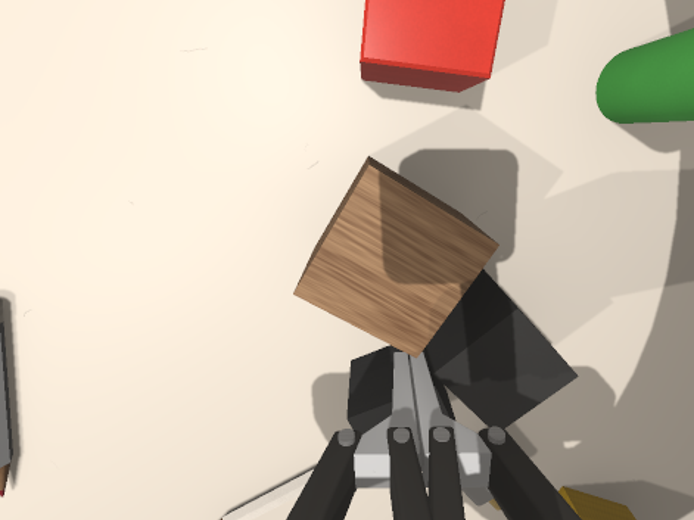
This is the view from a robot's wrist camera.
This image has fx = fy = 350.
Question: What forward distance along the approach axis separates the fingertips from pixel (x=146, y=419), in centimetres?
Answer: Estimated 2.6cm.

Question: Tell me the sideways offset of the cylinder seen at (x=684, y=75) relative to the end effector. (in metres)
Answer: From here, 0.076m right.

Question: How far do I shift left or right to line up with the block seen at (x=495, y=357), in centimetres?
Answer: Approximately 3.1cm right.

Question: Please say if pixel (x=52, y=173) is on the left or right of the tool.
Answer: left

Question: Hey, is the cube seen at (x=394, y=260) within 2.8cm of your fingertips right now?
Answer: no

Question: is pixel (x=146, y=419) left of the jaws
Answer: yes

